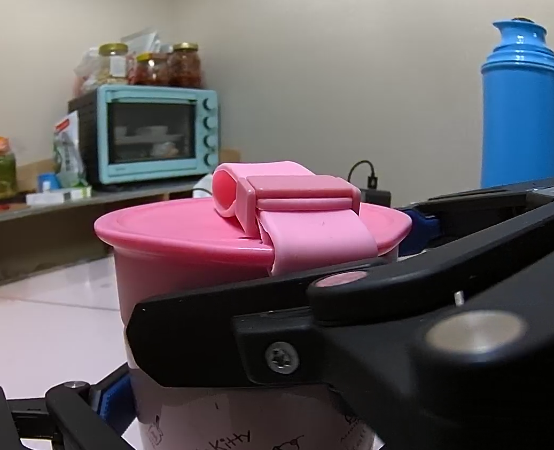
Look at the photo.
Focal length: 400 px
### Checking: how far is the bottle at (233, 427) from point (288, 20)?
approx. 125.7cm

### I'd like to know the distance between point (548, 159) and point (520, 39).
approx. 15.5cm

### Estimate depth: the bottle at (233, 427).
approx. 8.1cm

